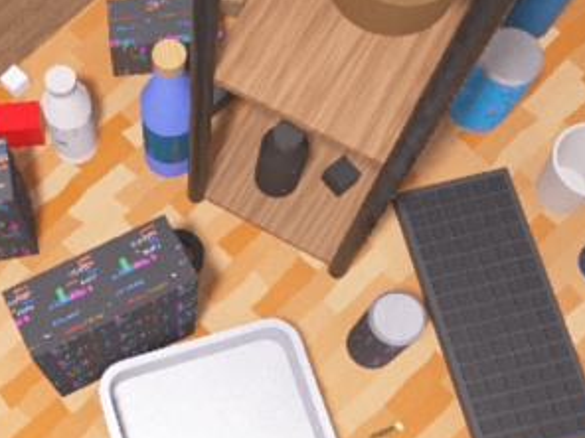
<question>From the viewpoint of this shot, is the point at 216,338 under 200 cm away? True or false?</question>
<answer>true</answer>
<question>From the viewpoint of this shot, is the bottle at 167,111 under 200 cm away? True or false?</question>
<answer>true</answer>
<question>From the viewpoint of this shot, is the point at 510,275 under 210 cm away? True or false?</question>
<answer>true</answer>
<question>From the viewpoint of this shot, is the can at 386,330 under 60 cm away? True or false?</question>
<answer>false</answer>
